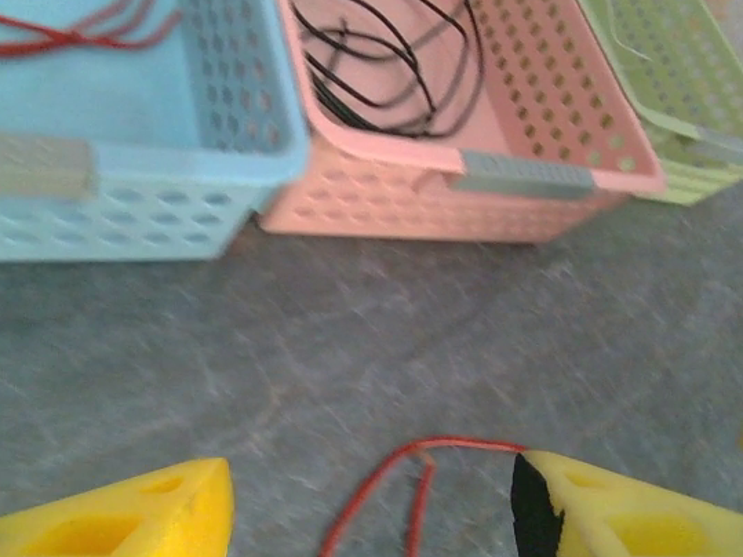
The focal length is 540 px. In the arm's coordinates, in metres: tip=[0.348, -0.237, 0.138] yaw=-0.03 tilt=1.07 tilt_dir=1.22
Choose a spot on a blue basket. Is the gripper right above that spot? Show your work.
Blue basket: pixel (82, 155)
Going straight down, the gripper lands at: (197, 540)
Gap right in the picture ≈ -0.061 m
Gap up in the picture ≈ 0.080 m
Picture right, in the arm's axes = (cos(yaw), sin(yaw)) = (cos(-0.03), sin(-0.03)) = (1.000, -0.030)
Picture up, in the arm's axes = (-sin(yaw), cos(yaw)) = (0.030, 1.000)
Move = gap right * picture right + gap up * picture up = -0.061 * (1.000, -0.030) + 0.080 * (0.030, 1.000) = (-0.059, 0.082) m
Goal = tip + move = (0.348, -0.237) + (-0.059, 0.082) = (0.289, -0.155) m
Distance to move = sqrt((-0.059)^2 + 0.082^2) = 0.101 m
Lined up (within 0.02 m)? 0.101 >= 0.02, so no
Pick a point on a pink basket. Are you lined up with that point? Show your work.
Pink basket: pixel (553, 149)
Going straight down, the gripper lands at: (197, 540)
Gap right in the picture ≈ 0.179 m
Gap up in the picture ≈ 0.227 m
Picture right, in the arm's axes = (cos(yaw), sin(yaw)) = (cos(-0.03), sin(-0.03)) = (1.000, -0.030)
Picture up, in the arm's axes = (-sin(yaw), cos(yaw)) = (0.030, 1.000)
Move = gap right * picture right + gap up * picture up = 0.179 * (1.000, -0.030) + 0.227 * (0.030, 1.000) = (0.186, 0.222) m
Goal = tip + move = (0.348, -0.237) + (0.186, 0.222) = (0.534, -0.015) m
Distance to move = sqrt(0.186^2 + 0.222^2) = 0.290 m
Lined up (within 0.02 m)? 0.290 >= 0.02, so no
